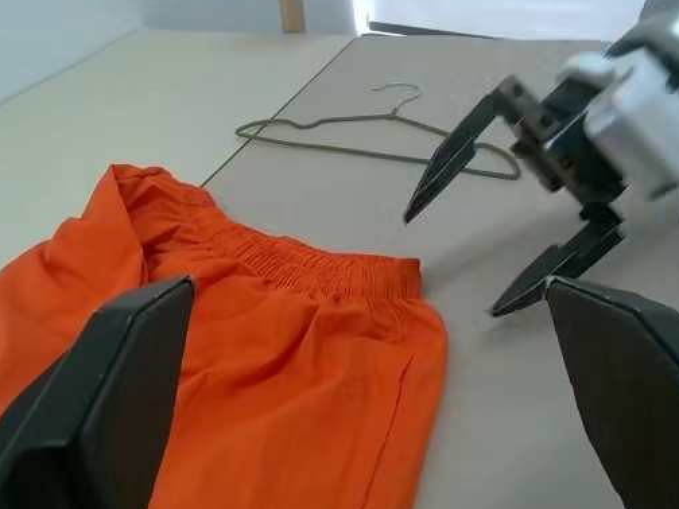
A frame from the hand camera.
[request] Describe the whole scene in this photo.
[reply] An orange garment with a gathered elastic edge lies on a pale, flat surface, with a thin hanger lying beyond it. Another robot gripper with dark fingers reaches in from the right. The dark jaws of the camera's own gripper show at the lower left and lower right.
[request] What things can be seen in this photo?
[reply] An orange garment, a thin hanger, a robot gripper on the right, the dark jaws of the near gripper and a pale surface are in view.
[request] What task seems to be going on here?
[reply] Robot grippers seem to be handling an orange garment, perhaps to put it on the hanger.
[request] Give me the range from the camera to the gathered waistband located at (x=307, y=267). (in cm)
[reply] The range from the camera to the gathered waistband located at (x=307, y=267) is 34.6 centimetres.
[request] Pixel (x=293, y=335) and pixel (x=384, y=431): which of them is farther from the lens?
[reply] As for pixel (x=293, y=335) and pixel (x=384, y=431), the farther away is pixel (x=293, y=335).
